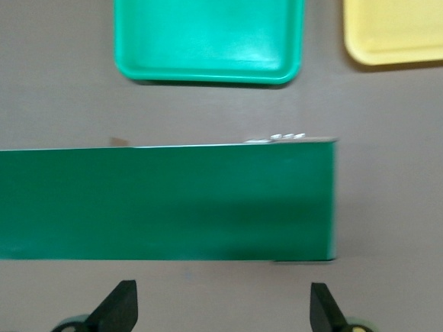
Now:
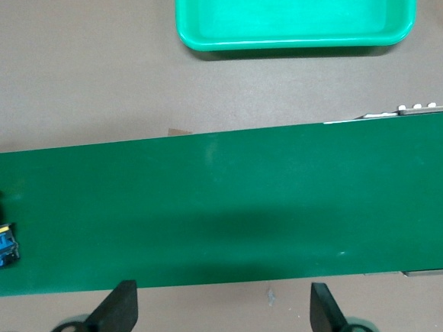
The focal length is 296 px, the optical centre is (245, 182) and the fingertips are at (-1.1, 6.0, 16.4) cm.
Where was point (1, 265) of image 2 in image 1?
out of view
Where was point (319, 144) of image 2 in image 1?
[210, 161]
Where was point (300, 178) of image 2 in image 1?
[197, 185]
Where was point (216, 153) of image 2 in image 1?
[143, 162]
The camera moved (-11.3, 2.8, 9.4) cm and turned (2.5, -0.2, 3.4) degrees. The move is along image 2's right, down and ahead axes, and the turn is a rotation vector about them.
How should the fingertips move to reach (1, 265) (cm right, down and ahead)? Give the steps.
In image 1: out of view, so can't triangulate
Depth: about 29.3 cm
Right of the camera: about -24.5 cm
Down from the camera: about 8.3 cm
Offset = (right, down, depth) - fingertips = (-24.5, 8.3, 29.3) - (-1.1, 6.0, 16.4) = (-23.4, 2.3, 12.9) cm
Between the fingers? no
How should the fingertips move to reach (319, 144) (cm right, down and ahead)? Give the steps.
In image 1: (210, 161)
Lens distortion: small
Corrected for the turn = (210, 161) rotated by (-2.5, 0.2, -3.4) degrees = (210, 176)
Shift in x = 210 - 319 = -109 px
Pixels from centre = 210 - 245 = -35 px
Depth = (focal length * move right - pixels from centre * move ahead) / shift = (296 * (-11.3) - (-35) * 9.4) / (-109) = (-3344.8 - (-329)) / (-109) = -3015.8 / (-109) = 27.7 cm
Right of the camera = (x - centre x) * depth / focal length = (319 - 245) * 27.7 / 296 = 6.9 cm
Down from the camera = (y - centre y) * depth / focal length = (144 - 182) * 27.7 / 296 = -3.6 cm
Offset = (right, down, depth) - fingertips = (6.9, -3.6, 27.7) - (-1.1, 6.0, 16.4) = (8.0, -9.6, 11.3) cm
Between the fingers? no
